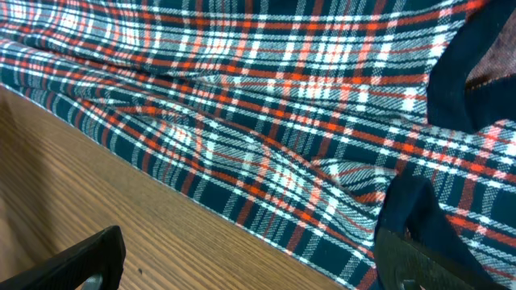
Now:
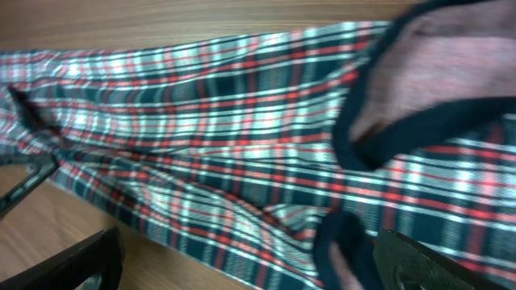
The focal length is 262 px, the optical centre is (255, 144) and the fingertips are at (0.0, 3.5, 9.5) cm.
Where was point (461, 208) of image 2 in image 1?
out of view
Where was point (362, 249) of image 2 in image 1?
[429, 223]
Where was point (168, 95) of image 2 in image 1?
[200, 2]
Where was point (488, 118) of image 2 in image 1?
out of view
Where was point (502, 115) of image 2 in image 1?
out of view
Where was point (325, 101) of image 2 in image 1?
[425, 36]
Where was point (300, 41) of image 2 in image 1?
out of view
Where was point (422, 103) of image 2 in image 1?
out of view
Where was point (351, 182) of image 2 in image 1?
[428, 144]
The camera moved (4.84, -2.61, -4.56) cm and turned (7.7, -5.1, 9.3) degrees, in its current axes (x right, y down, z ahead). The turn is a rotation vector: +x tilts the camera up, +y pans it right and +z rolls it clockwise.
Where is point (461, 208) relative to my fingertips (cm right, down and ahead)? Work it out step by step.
Match in image 1: out of view, so can't triangulate
Estimated depth ≈ 16.3 cm
Right of the camera ≈ 13.0 cm
Down from the camera ≈ 4.1 cm
From the fingertips = (right, down, depth) - fingertips = (13.0, 4.1, 16.3) - (0.0, 3.5, 9.5) = (13.0, 0.6, 6.8) cm
Between the fingers? no
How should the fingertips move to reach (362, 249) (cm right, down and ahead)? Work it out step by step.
Match in image 1: (429, 223)
Lens distortion: small
Without the rotation = (429, 223) rotated by (-7.7, 5.1, -9.3) degrees = (489, 235)
Parallax in x = 489 - 362 = 127 px
Pixels from centre = 489 - 255 = 234 px
Depth = (focal length · move right - pixels from centre · move ahead) / parallax = (262 · 4.84 - 234 · (-4.56)) / 127 = (1268.08 - (-1067.04)) / 127 = 2335.12 / 127 = 18.4 cm
Right of the camera = (x - centre x) · depth / focal length = (362 - 255) · 18.4 / 262 = 7.5 cm
Down from the camera = (y - centre y) · depth / focal length = (249 - 144) · 18.4 / 262 = 7.4 cm
From the fingertips = (right, down, depth) - fingertips = (7.5, 7.4, 18.4) - (0.0, 3.5, 9.5) = (7.5, 3.9, 8.9) cm
Between the fingers? no
